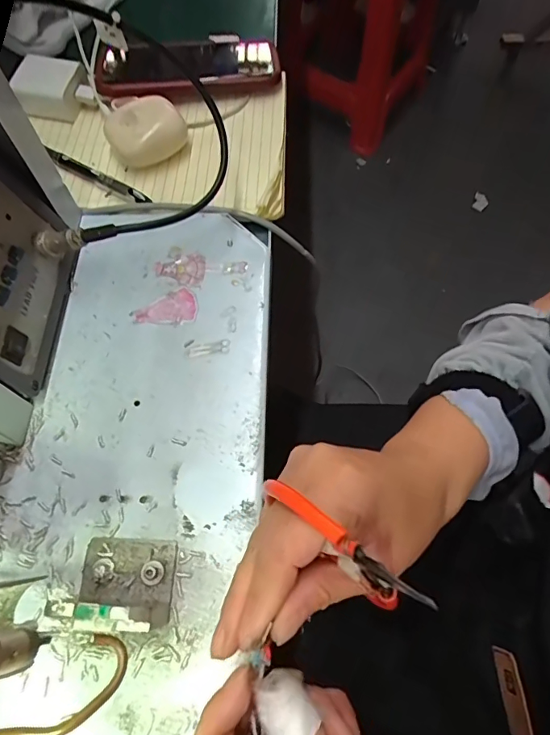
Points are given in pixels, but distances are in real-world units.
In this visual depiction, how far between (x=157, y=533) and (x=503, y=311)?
10.53 inches

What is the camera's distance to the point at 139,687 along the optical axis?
0.755 feet

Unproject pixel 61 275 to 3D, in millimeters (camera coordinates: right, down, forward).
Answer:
(-153, -66, 326)

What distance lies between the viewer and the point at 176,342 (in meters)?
0.311

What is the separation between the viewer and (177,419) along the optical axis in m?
0.289

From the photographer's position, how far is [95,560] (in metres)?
0.253

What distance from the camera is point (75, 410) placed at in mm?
293

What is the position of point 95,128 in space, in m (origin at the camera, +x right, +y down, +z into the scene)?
(-0.160, -0.213, 0.406)

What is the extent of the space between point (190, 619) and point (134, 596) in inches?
1.30

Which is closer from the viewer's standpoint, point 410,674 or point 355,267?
point 410,674

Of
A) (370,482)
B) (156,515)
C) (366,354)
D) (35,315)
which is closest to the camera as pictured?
(370,482)

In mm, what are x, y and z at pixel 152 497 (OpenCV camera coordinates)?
(-73, 77, 269)

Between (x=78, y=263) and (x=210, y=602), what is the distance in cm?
25.2

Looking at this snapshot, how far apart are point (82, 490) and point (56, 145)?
30.8 cm

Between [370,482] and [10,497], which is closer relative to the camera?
[370,482]

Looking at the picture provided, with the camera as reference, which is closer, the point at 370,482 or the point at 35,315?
the point at 370,482

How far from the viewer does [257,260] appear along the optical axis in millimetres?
335

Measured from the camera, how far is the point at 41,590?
251mm

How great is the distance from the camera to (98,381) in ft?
0.988

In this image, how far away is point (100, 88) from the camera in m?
0.402

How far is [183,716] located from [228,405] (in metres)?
0.164

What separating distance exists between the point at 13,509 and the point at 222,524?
0.408 feet

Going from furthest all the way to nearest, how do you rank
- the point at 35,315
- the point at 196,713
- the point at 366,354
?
the point at 366,354 → the point at 35,315 → the point at 196,713
